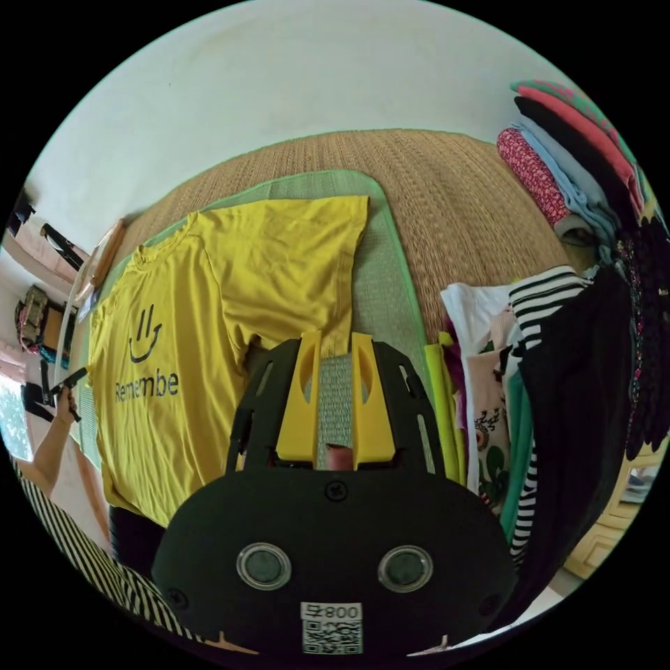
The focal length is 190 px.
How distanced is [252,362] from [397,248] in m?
0.293

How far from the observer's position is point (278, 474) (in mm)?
48

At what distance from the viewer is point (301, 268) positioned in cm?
29.9

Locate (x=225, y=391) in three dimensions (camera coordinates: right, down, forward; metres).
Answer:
(-0.173, 0.077, 0.269)

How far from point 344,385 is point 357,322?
88mm

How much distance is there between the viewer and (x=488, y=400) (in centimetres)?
15.8

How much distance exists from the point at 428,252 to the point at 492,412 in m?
0.255

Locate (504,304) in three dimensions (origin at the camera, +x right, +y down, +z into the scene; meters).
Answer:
(0.230, -0.051, 0.205)

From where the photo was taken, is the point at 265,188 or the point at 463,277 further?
the point at 265,188

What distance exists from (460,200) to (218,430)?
63.3 centimetres

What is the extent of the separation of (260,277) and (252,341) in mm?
111

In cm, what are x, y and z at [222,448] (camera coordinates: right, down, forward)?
(-17.7, 16.6, 24.8)

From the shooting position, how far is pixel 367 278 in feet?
0.938

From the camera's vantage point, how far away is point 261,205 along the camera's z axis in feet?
1.175

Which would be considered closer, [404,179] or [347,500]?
[347,500]

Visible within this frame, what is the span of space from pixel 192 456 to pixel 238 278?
325 mm

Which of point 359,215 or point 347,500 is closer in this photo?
point 347,500

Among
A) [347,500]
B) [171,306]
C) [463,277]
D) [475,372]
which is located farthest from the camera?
[171,306]

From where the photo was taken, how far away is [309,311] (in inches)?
10.84

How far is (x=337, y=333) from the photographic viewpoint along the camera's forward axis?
26.5 cm

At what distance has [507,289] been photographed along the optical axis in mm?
210

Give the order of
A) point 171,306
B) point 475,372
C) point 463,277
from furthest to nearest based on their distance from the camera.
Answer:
point 171,306 > point 463,277 > point 475,372

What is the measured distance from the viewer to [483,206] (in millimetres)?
292
